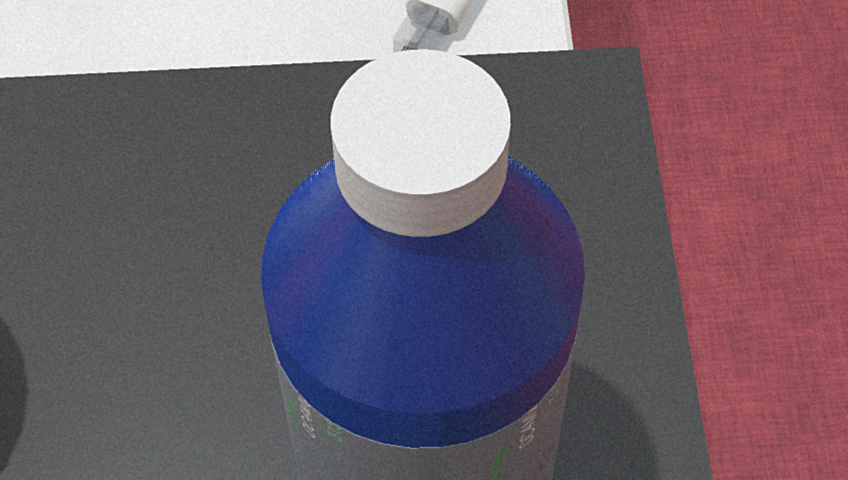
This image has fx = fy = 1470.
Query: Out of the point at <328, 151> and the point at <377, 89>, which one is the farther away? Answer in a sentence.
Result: Measured from the camera, the farther of the point at <328, 151> and the point at <377, 89> is the point at <328, 151>.
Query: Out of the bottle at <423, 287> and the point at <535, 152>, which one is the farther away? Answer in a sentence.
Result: Measured from the camera, the farther of the bottle at <423, 287> and the point at <535, 152> is the point at <535, 152>.
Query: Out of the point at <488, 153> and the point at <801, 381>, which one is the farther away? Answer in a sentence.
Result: Measured from the camera, the farther of the point at <488, 153> and the point at <801, 381> is the point at <801, 381>.
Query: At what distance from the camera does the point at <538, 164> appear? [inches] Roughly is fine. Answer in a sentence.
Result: The point at <538, 164> appears at a camera distance of 17 inches.
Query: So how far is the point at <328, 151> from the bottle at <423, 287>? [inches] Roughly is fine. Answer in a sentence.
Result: The Euclidean distance from the point at <328, 151> to the bottle at <423, 287> measures 7 inches.
